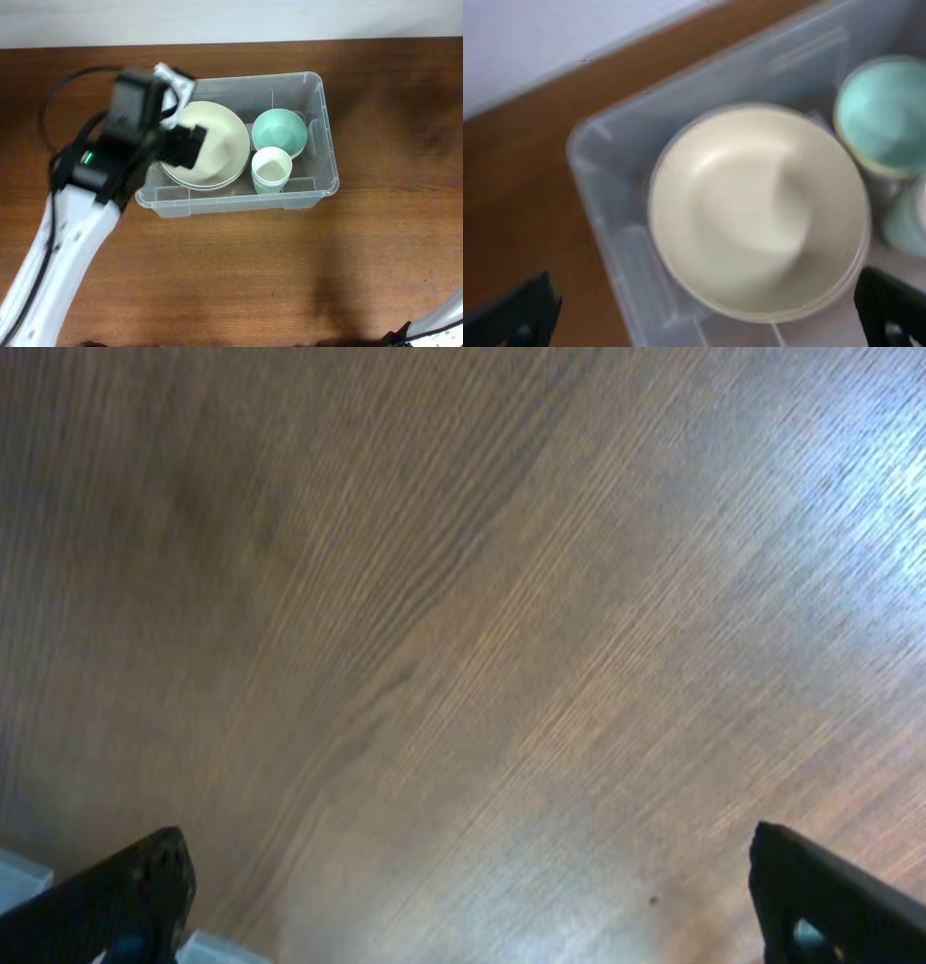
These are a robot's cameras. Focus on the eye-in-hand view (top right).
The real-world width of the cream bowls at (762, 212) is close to 20.4 cm.
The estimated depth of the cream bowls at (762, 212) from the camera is 34.0 cm.
